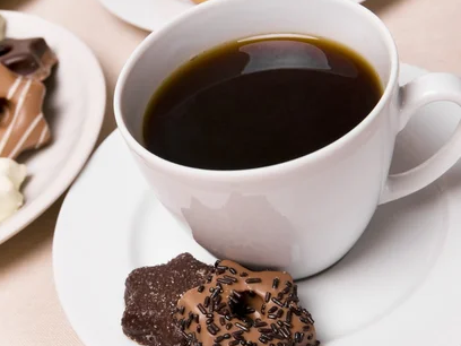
the milk chocolate cookie at column 245, row 327 distance from lens ... 0.306 m
Distance (the milk chocolate cookie at column 245, row 327, the cup rim at column 271, row 167) ... 0.048 m
the black coffee longest visible dimension ... 0.073 m
